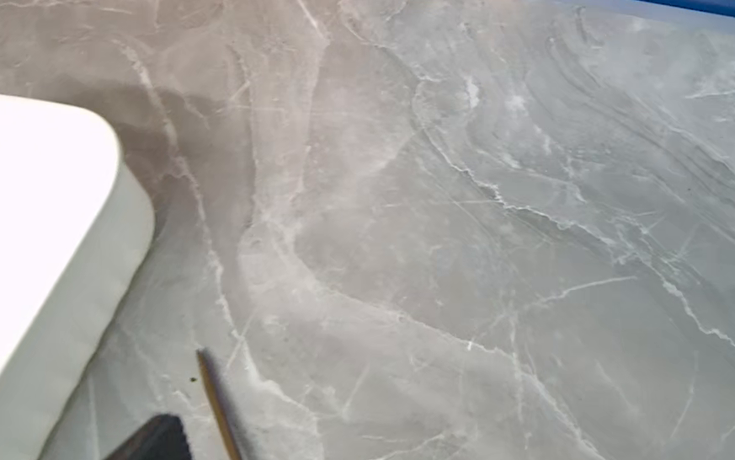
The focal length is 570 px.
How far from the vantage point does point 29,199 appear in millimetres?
412

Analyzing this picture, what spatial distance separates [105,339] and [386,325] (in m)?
0.15

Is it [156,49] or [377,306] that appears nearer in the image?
[377,306]

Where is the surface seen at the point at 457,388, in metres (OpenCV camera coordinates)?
(0.048, 0.073, 0.297)

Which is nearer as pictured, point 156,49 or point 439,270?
point 439,270

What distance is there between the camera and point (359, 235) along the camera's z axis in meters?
0.35

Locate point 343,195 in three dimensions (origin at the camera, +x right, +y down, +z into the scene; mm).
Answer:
(-12, -21, 360)

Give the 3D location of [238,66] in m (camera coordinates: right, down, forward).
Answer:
(-0.090, -0.113, 0.429)

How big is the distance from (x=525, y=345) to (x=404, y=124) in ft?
0.51

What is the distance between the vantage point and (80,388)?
34.5 centimetres

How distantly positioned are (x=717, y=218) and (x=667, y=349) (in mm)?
80

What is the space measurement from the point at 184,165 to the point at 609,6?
314mm

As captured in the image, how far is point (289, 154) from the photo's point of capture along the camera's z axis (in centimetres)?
38.3

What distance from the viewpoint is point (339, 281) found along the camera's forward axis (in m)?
0.34

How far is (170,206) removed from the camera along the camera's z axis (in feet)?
1.26

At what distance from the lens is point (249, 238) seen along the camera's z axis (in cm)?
36.3

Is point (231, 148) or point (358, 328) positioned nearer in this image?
point (358, 328)

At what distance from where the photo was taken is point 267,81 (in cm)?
41.7

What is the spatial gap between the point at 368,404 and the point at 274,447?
0.05 m

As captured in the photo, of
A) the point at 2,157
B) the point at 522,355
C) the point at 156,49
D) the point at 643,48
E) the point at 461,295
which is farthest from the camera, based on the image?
the point at 156,49

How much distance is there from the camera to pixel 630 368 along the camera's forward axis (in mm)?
278

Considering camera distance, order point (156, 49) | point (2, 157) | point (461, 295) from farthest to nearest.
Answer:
point (156, 49), point (2, 157), point (461, 295)

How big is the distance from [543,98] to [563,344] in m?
0.15
